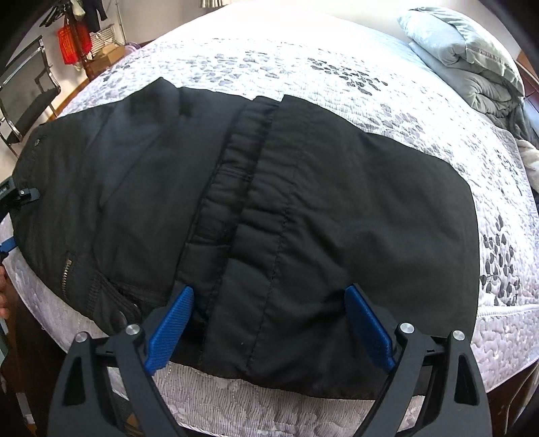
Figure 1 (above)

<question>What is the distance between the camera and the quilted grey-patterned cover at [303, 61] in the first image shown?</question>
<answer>Approx. 32.8cm</answer>
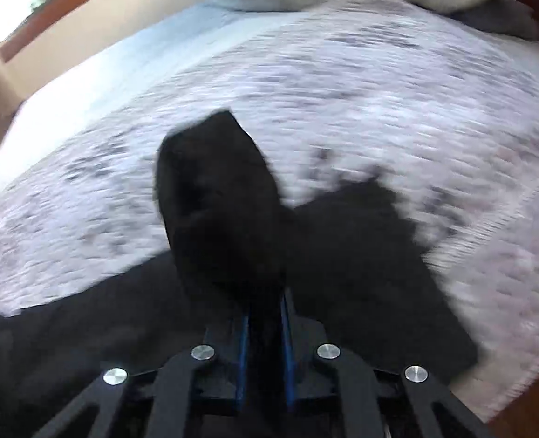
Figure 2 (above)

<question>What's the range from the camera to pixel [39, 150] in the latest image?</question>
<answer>Approx. 61.7cm</answer>
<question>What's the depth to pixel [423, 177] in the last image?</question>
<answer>Approx. 26.2cm</answer>
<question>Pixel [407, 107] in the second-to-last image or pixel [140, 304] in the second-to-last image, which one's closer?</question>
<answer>Pixel [140, 304] in the second-to-last image</answer>
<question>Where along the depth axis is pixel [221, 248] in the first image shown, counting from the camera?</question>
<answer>Approx. 12.0cm</answer>
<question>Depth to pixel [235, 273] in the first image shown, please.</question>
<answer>Approx. 11.5cm</answer>
